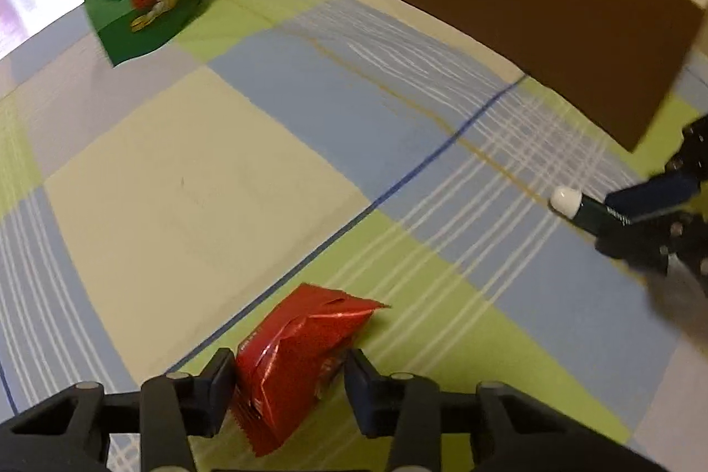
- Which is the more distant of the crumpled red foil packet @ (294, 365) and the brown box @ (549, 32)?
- I think the brown box.
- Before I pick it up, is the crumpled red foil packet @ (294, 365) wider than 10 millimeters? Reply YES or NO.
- YES
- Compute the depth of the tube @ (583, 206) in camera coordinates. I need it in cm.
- The depth is 17.1 centimeters.
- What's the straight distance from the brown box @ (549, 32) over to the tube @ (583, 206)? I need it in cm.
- Around 12.3 centimeters, point to point.
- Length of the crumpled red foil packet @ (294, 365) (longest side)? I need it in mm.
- Around 60 millimeters, longest side.
